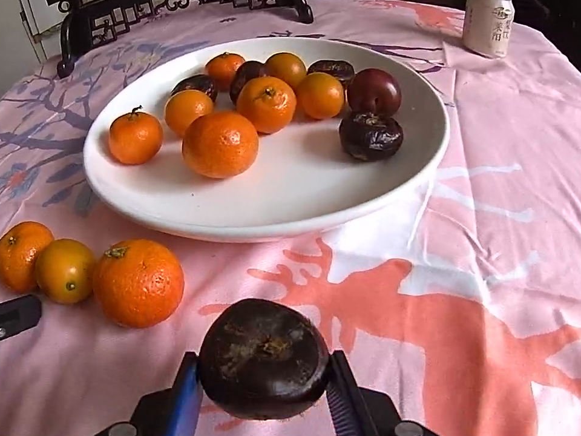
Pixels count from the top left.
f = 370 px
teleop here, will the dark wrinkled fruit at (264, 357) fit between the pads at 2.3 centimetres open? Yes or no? no
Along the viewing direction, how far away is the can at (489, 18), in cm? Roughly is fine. about 31 centimetres
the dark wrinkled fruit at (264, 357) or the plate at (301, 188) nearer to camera the dark wrinkled fruit
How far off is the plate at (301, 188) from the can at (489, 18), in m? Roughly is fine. about 0.37 metres
